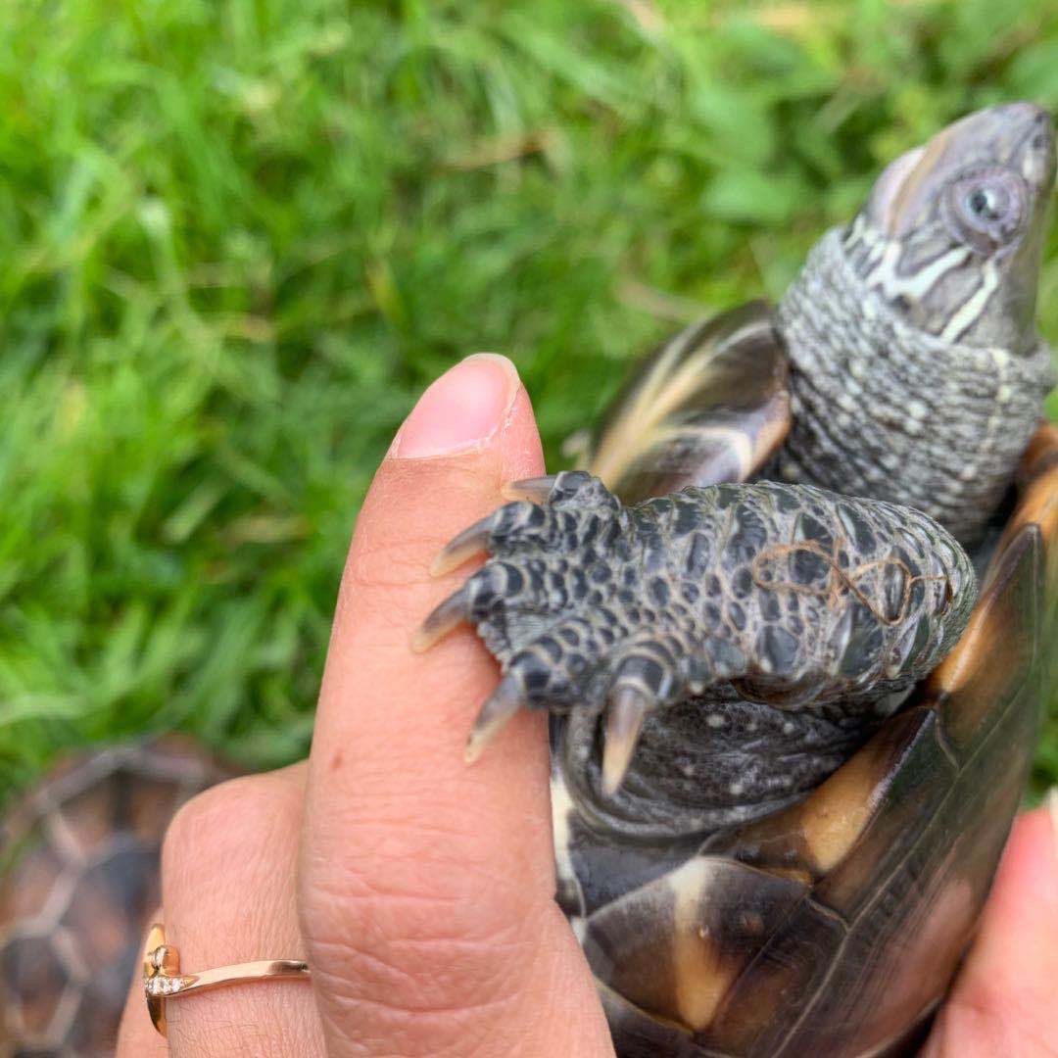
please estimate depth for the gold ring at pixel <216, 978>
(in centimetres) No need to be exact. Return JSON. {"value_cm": 13}
